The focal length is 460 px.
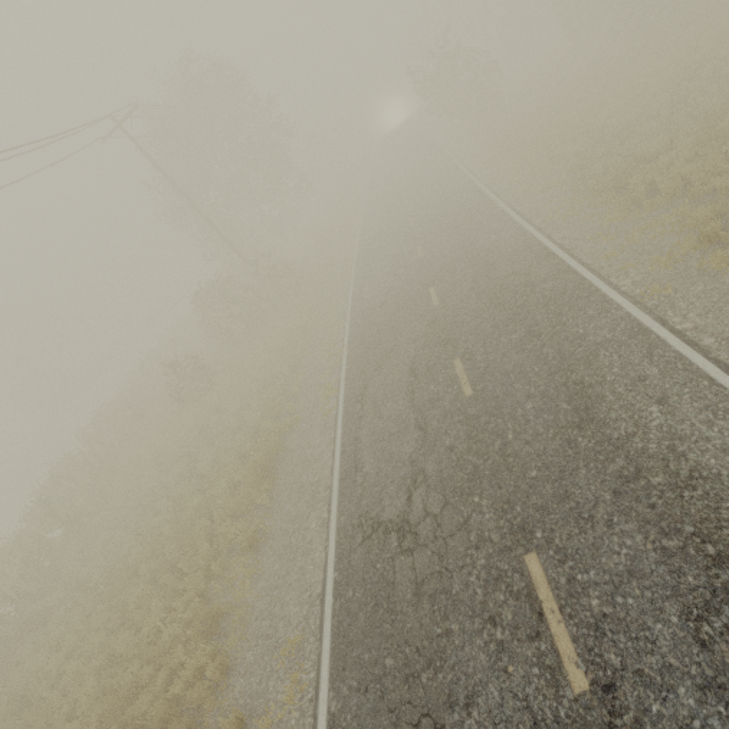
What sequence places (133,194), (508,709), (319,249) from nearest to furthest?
(508,709)
(319,249)
(133,194)

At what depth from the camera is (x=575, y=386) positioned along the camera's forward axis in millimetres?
8118

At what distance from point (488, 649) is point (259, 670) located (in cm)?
448

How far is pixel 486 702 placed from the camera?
5114 mm

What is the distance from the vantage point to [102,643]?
11685 millimetres

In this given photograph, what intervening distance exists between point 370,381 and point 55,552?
1445 cm

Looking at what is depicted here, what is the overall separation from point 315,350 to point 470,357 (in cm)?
891

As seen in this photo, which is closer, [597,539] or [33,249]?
[597,539]

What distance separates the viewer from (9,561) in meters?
16.9

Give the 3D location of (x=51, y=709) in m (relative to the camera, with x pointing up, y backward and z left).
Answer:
(-7.71, -10.31, 6.96)

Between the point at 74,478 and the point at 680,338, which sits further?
the point at 74,478

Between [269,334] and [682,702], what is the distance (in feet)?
72.4

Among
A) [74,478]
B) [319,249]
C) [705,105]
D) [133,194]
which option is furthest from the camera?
[133,194]

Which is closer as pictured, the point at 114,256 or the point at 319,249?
the point at 319,249

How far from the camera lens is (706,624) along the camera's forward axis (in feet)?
14.5

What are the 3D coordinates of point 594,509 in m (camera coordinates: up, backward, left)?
(-2.02, -6.10, -3.19)

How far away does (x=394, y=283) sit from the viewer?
59.1 ft
